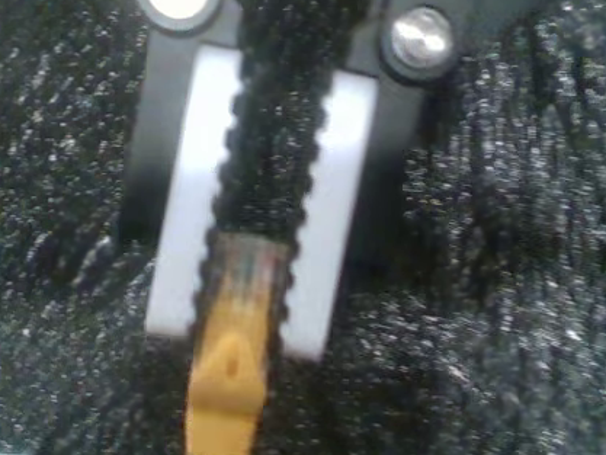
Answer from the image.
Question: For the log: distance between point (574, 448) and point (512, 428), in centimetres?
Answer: Approx. 2.5 cm

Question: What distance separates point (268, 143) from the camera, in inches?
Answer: Approx. 14.7 in

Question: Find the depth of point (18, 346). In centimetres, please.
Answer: Approx. 36.8 cm

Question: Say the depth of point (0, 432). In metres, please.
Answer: Approx. 0.362 m

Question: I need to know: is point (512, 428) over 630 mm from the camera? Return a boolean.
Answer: False

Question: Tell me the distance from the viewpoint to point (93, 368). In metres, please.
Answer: Approx. 0.363 m

